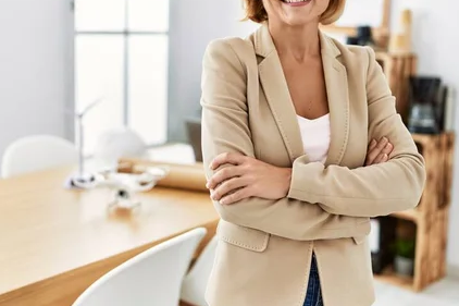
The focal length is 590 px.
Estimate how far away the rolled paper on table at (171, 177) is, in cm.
241.2
